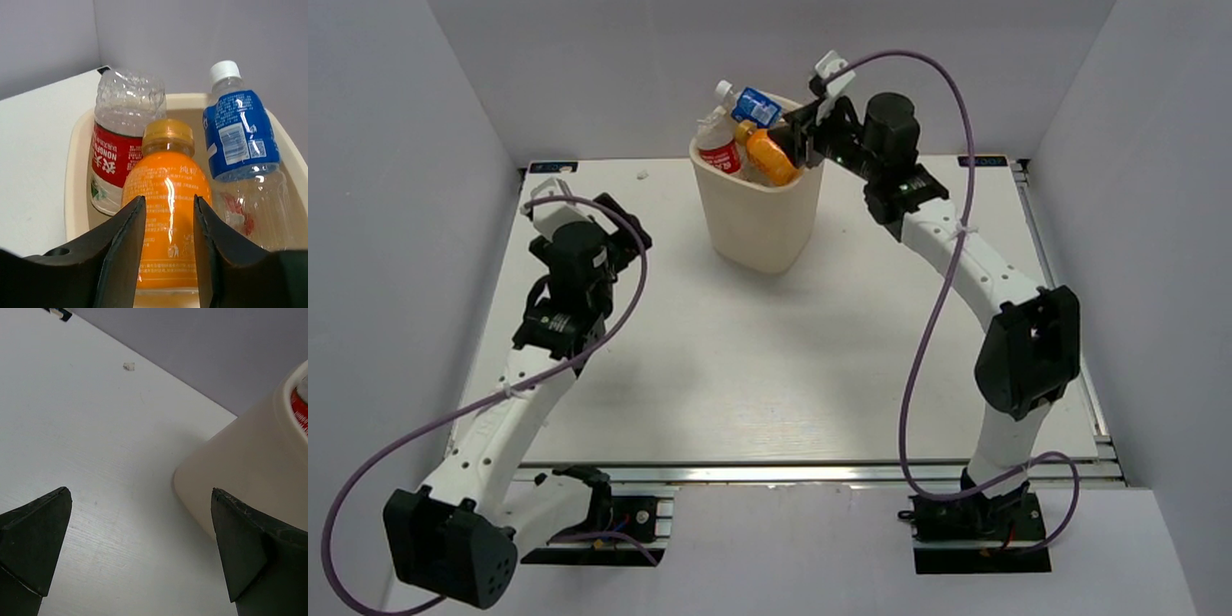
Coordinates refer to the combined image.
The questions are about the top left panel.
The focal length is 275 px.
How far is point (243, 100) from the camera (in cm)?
23.4
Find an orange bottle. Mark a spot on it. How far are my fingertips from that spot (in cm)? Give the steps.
Where the fingertips would meet: pixel (168, 202), depth ≈ 14.9 cm
Orange bottle: pixel (167, 210), depth ≈ 15.6 cm
Forward = object depth − fingertip depth = 15.6 − 14.9 = 0.7 cm
Right of the fingertips ≈ -0.1 cm
Down from the fingertips ≈ 0.5 cm
Total distance = √(forward² + right² + down²) = √(0.7² + (-0.1)² + 0.5²) = 0.9 cm
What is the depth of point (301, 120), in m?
0.392
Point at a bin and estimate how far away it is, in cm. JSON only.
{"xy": [74, 182], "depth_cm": 20.8}
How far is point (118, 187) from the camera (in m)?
0.226
